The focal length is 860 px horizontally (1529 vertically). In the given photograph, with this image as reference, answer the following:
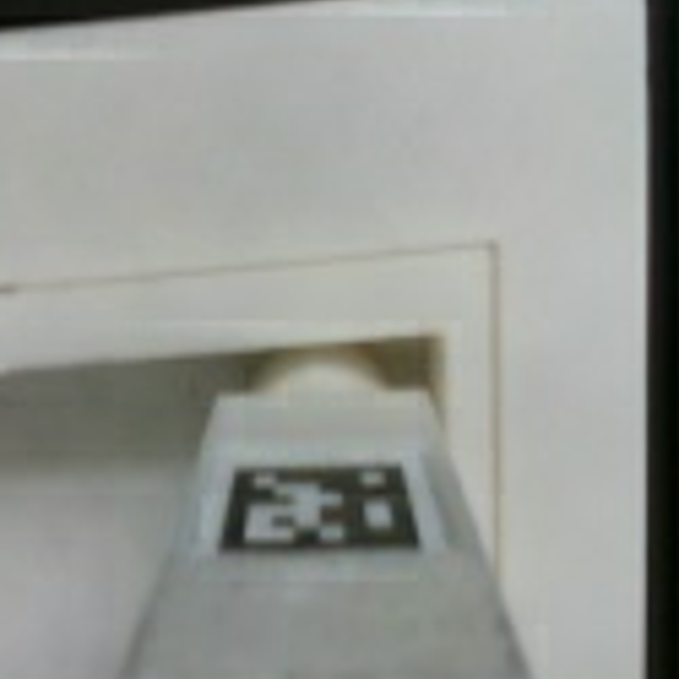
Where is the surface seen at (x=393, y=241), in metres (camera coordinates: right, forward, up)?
(0.008, 0.122, 0.008)

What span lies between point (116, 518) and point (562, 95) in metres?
0.085

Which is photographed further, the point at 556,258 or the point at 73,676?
the point at 73,676

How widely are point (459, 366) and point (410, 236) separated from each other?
1.3 centimetres

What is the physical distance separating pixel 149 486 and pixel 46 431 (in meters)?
0.019

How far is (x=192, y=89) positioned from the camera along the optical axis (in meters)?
0.119

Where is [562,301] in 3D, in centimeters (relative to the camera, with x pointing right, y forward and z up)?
(3.1, 12.2, 0.3)

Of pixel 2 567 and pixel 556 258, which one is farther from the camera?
pixel 2 567

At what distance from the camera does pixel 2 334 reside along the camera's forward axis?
0.398 ft

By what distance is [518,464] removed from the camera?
0.409 ft

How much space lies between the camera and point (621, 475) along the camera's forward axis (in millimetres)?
125

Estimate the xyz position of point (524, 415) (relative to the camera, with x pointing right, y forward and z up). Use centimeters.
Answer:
(2.6, 12.4, -0.6)

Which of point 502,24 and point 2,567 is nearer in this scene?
point 502,24

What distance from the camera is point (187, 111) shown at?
0.392ft

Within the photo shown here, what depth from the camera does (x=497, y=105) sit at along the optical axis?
0.120 m

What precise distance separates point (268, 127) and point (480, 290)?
32 millimetres

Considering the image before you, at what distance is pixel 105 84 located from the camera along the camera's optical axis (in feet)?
0.390

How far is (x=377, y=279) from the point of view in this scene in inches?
4.79

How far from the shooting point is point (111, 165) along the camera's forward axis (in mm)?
120

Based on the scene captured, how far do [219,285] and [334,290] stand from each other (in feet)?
0.053

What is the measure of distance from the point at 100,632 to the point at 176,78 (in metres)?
0.064
